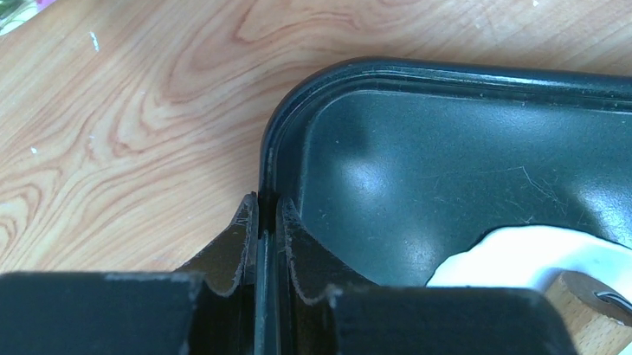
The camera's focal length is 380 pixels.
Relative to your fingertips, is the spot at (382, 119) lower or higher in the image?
higher
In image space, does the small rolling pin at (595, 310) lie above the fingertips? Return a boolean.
false
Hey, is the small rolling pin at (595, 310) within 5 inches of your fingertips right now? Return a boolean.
false
